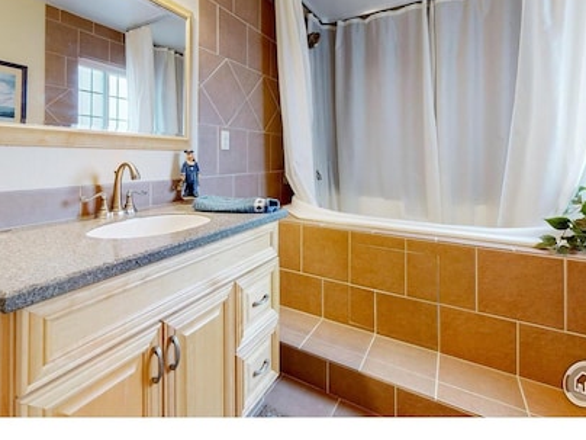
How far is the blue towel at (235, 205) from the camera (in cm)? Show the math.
Endpoints: (192, 204), (280, 206)
Actual size ≈ 32.4 cm
Apparent size = √((280 − 192)² + (206 − 204)²) = 88 px
Focal length ≈ 300 px
Distance = focal length × actual size / apparent size = 300 × 32.4 / 88 = 110.5 cm
